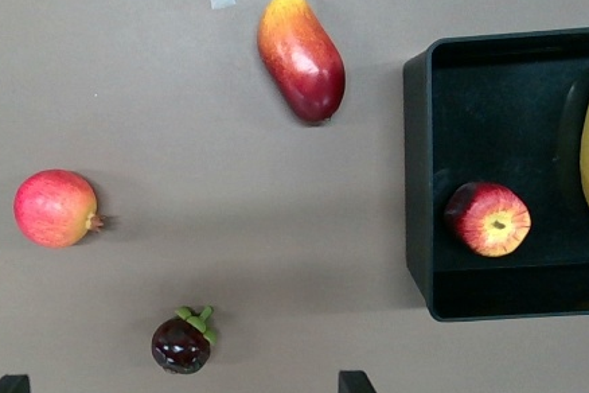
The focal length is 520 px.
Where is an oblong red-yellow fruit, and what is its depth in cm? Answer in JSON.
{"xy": [299, 53], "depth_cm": 46.5}
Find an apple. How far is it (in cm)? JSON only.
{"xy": [487, 216], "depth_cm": 47.2}
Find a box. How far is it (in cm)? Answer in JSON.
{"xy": [495, 104], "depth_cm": 51.7}
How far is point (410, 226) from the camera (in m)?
0.517
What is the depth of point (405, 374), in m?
0.571
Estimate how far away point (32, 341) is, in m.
0.587
